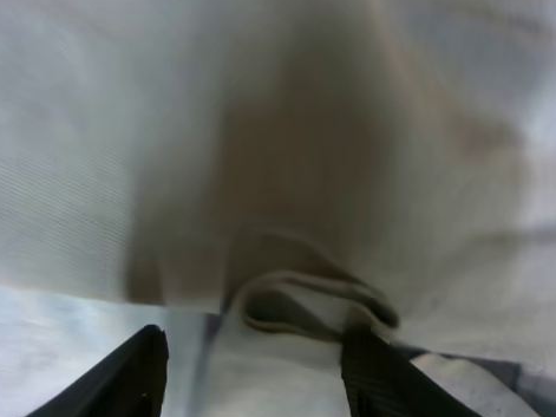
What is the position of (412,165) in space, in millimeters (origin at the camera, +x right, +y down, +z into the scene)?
(32, -10, 93)

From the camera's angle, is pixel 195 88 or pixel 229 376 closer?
pixel 195 88

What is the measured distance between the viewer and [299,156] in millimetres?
92

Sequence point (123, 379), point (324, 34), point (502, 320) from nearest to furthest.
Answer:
point (123, 379) < point (324, 34) < point (502, 320)

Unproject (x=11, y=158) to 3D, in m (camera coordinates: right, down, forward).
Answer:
(-0.074, -0.014, 0.101)

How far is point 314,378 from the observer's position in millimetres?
118

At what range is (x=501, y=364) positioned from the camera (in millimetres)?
116

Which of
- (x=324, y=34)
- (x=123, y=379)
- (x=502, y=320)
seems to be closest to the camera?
(x=123, y=379)

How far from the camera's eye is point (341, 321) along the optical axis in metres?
0.106

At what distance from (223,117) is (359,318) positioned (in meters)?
0.065

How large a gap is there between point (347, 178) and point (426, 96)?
2.5cm

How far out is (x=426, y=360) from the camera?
0.370 feet

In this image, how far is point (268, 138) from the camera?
91mm

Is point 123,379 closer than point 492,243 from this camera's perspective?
Yes

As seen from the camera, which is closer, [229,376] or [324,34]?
[324,34]

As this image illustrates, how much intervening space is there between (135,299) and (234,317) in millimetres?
33

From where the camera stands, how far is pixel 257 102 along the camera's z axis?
8.9 cm

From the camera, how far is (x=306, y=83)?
0.087 meters

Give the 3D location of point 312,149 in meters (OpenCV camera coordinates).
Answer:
(0.008, -0.014, 0.092)

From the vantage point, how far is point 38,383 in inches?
5.18

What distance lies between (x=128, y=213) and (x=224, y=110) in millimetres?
42

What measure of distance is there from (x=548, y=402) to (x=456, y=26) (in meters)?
0.116
